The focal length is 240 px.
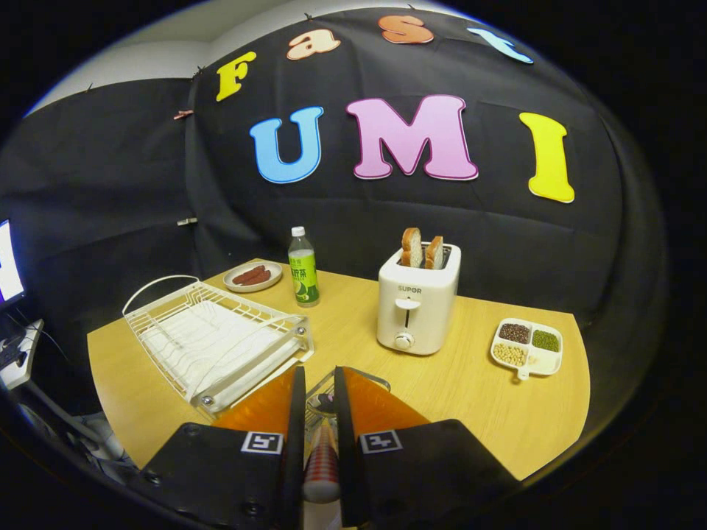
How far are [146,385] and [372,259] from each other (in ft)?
2.358

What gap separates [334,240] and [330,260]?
9.0cm

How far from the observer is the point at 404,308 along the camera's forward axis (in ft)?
1.083

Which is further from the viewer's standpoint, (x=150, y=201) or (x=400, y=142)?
(x=150, y=201)

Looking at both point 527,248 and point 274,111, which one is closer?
point 527,248

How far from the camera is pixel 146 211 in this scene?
2.598 feet

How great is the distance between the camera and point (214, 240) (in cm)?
108.2

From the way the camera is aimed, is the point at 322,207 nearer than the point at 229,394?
No

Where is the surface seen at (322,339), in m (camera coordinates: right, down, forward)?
(-0.057, 0.168, 0.448)

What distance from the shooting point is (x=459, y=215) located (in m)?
0.595

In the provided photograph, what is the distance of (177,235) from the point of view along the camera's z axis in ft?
3.147

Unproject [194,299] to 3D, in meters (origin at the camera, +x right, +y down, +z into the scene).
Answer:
(-0.454, 0.113, 0.580)

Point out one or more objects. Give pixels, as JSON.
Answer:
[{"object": "basket", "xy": [322, 400]}, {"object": "spoon", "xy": [322, 460]}]

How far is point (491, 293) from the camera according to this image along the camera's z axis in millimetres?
629

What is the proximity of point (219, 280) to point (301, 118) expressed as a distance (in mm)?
718

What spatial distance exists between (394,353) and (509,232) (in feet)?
1.557

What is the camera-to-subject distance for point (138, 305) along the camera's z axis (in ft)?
2.506

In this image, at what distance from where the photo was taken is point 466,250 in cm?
62.2
